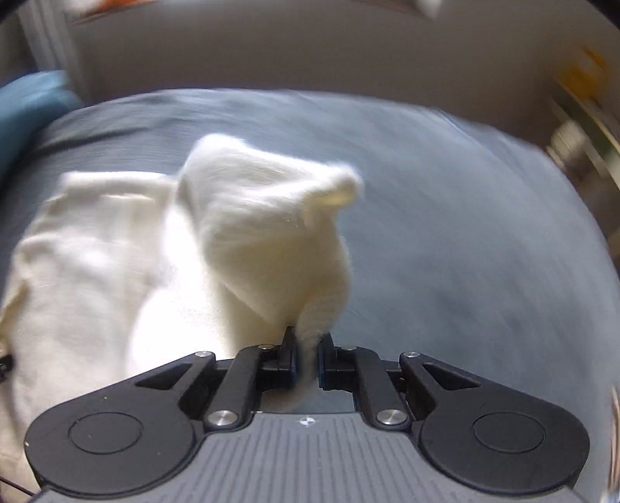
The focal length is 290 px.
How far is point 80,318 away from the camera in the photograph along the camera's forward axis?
22.9 centimetres

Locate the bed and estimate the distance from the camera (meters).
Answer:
[465,232], 0.355 meters

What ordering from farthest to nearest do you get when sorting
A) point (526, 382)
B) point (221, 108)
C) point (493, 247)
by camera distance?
point (221, 108) → point (493, 247) → point (526, 382)

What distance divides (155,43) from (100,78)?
0.32 metres

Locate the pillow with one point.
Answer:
(27, 105)

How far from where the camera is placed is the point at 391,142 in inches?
16.65

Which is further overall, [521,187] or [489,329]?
[521,187]

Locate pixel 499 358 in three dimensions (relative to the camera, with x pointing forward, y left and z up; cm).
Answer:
(27.8, -22.5, -10.9)

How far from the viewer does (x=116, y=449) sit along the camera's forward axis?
42mm

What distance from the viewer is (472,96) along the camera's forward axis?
1.01 meters

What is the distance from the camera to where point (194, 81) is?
3.111 feet

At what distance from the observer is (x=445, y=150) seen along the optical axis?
0.44 meters

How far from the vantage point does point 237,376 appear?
0.08 m

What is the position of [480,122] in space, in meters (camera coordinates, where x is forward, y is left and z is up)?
(1.131, -0.856, 0.734)

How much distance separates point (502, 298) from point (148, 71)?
1.38 metres

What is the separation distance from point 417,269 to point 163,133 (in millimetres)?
424

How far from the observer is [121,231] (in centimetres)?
26.8

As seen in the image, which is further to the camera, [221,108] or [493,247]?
[221,108]

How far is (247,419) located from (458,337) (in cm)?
29.1
